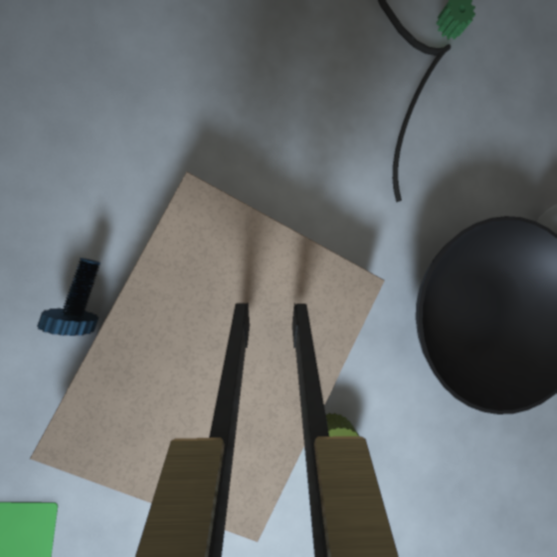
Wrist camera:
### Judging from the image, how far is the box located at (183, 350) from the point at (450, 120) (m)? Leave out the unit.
0.288

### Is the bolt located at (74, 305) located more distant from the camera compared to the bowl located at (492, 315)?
No.

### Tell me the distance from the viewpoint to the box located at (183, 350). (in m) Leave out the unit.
0.145

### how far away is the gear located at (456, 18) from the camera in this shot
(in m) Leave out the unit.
0.182

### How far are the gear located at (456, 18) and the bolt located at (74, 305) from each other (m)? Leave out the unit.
0.365

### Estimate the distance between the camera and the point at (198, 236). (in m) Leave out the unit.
0.146

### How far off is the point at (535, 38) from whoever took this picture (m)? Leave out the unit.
0.205

